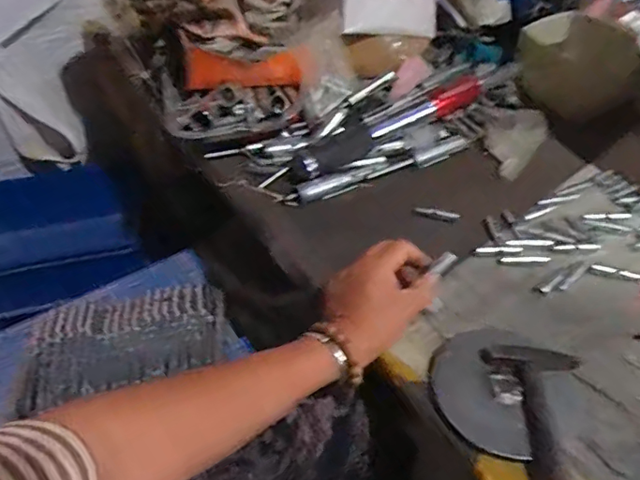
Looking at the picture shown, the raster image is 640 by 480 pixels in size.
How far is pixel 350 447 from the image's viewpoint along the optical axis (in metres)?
0.554

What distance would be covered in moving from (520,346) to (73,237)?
116.3 centimetres

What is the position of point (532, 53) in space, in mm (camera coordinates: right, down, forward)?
(351, -307, 882)

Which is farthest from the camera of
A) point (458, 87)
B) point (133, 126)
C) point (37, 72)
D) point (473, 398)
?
point (133, 126)

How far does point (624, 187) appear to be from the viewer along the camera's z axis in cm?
69.7

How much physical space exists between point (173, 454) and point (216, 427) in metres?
0.035

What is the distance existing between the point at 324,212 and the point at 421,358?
0.243 meters

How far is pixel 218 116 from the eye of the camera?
28.56 inches

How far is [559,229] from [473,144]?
0.181 metres

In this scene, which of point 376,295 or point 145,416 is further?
point 376,295

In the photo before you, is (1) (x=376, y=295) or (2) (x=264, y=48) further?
(2) (x=264, y=48)

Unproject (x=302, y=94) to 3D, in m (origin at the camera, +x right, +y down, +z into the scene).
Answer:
(-0.024, -0.197, 0.728)

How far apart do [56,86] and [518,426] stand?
3.905ft

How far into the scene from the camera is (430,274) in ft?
1.779

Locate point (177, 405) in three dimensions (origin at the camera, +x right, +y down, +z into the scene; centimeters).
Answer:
(-10.5, 12.3, 40.0)

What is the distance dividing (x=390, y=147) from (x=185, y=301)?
0.345 metres

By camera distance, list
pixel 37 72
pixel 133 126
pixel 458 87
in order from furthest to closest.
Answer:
pixel 133 126 → pixel 37 72 → pixel 458 87

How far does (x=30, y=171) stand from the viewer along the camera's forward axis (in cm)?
127.6

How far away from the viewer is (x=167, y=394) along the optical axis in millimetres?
403

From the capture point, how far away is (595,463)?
429 mm

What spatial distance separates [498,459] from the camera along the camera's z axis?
1.423 feet

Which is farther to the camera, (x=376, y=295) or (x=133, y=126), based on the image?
(x=133, y=126)

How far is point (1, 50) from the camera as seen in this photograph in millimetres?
1064
